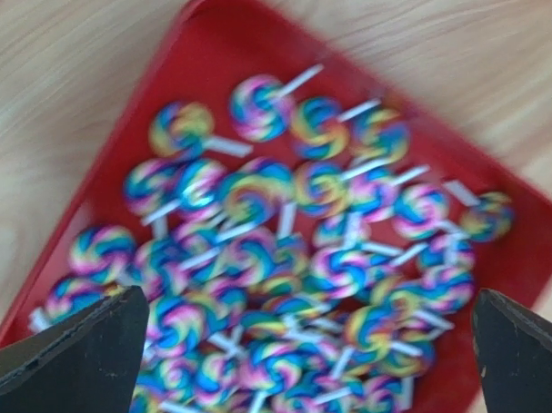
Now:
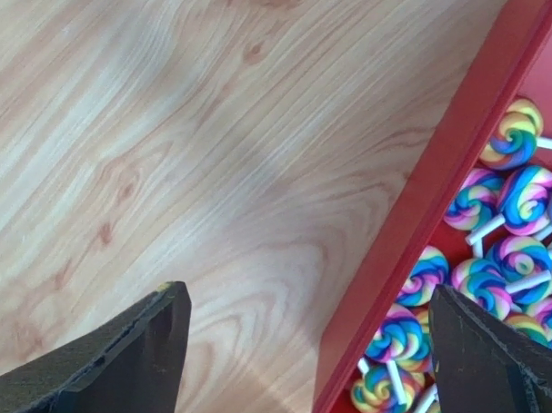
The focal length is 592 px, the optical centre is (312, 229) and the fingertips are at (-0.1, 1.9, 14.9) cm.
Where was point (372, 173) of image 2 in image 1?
[65, 160]
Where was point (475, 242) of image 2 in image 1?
[151, 223]
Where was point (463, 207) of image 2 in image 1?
[145, 192]
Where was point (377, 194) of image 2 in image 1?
[69, 179]
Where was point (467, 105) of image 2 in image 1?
[136, 98]
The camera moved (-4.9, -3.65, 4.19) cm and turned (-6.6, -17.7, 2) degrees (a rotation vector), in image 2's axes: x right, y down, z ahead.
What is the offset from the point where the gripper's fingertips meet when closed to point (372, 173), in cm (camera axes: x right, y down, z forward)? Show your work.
In image 1: (65, 160)
Lens distortion: small
With the camera's turn undone = (65, 160) rotated by (6.6, 17.7, -2) degrees = (255, 102)
Disparity in x = 255 - 372 = -117 px
Pixels from centre = 255 - 312 = -57 px
Depth = (focal length × move right - pixels from centre × move ahead) / disparity = (592 × (-4.9) - (-57) × 4.19) / (-117) = (-2900.8 - (-238.83)) / (-117) = -2661.97 / (-117) = 22.8 cm
Right of the camera = (x - centre x) × depth / focal length = (372 - 312) × 22.8 / 592 = 2.3 cm
Down from the camera = (y - centre y) × depth / focal length = (173 - 229) × 22.8 / 592 = -2.2 cm
Offset = (right, down, depth) - fingertips = (2.3, -2.2, 22.8) - (-0.1, 1.9, 14.9) = (2.4, -4.1, 7.9) cm
If I closed now, would that point be between the fingertips? no
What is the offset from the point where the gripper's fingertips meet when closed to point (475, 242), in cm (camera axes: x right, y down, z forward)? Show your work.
In image 1: (151, 223)
Lens distortion: small
With the camera's turn undone = (151, 223) rotated by (6.6, 17.7, -2) degrees = (336, 158)
Disparity in x = 336 - 475 = -139 px
Pixels from centre = 336 - 312 = 24 px
Depth = (focal length × move right - pixels from centre × move ahead) / disparity = (592 × (-4.9) - 24 × 4.19) / (-139) = (-2900.8 - 100.56) / (-139) = -3001.36 / (-139) = 21.6 cm
Right of the camera = (x - centre x) × depth / focal length = (475 - 312) × 21.6 / 592 = 5.9 cm
Down from the camera = (y - centre y) × depth / focal length = (242 - 229) × 21.6 / 592 = 0.5 cm
Offset = (right, down, depth) - fingertips = (5.9, 0.5, 21.6) - (-0.1, 1.9, 14.9) = (6.0, -1.4, 6.7) cm
If I closed now, would that point be between the fingertips? no
